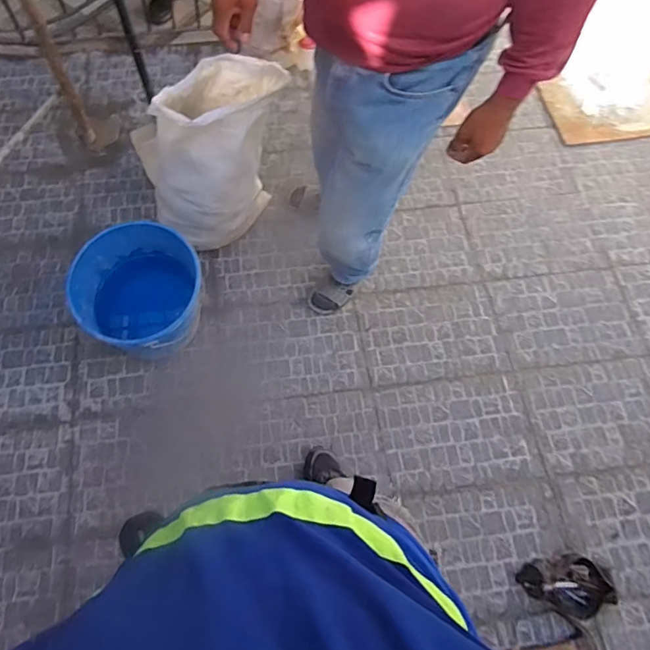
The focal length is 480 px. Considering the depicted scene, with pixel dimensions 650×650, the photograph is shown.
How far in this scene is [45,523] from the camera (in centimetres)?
136.1

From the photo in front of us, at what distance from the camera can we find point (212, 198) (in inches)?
53.16

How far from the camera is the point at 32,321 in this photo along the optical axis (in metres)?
1.503

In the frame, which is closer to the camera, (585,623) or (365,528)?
(365,528)

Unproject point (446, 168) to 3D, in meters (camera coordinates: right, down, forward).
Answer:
(0.457, -0.618, 1.879)

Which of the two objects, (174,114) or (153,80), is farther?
(153,80)

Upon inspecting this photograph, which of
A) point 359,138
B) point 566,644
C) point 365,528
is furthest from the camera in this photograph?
point 566,644

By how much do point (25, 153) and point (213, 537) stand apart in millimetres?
1877

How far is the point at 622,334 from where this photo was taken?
1786 mm

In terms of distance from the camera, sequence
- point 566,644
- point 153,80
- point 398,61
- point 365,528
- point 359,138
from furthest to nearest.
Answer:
point 153,80 > point 566,644 > point 359,138 > point 398,61 > point 365,528

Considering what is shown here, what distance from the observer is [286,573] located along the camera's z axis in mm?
318

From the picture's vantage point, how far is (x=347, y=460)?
153.1 cm

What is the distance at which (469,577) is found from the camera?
1.505m

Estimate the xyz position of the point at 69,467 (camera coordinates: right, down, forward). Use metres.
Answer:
(-0.758, 0.412, 1.399)

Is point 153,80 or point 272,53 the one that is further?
point 153,80

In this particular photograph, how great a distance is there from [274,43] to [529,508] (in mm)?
1736

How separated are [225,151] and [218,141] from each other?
37 mm

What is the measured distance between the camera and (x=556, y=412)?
1680 millimetres

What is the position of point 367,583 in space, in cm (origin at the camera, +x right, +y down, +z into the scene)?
(2.0, 14.4, 30.9)

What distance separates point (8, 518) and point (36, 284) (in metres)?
0.712

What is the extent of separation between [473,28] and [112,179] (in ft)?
4.701

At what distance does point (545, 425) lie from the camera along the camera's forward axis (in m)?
1.665

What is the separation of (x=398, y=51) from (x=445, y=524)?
4.194 feet
